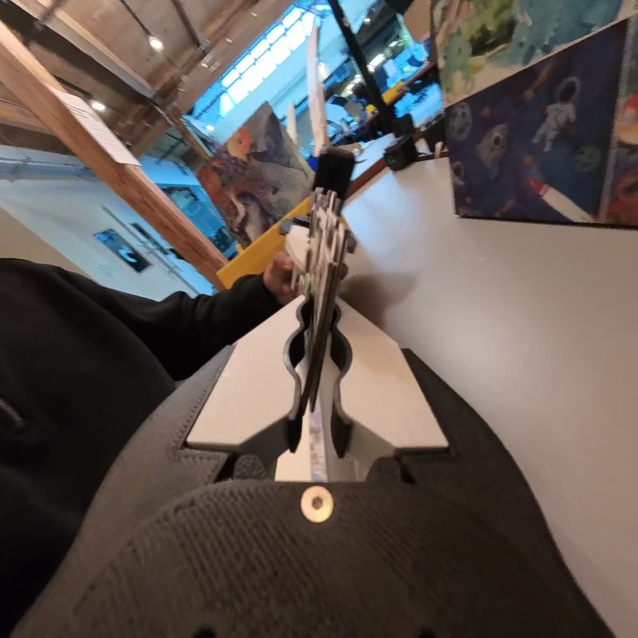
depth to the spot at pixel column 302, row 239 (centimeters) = 25.2
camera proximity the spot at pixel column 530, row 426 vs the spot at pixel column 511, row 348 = spot at pixel column 530, row 426
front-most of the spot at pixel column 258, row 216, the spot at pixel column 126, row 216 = spot at pixel column 258, row 216
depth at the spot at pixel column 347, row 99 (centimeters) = 395.6
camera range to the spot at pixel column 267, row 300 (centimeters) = 41.3
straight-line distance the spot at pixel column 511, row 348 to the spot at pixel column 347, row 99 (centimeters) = 500.9
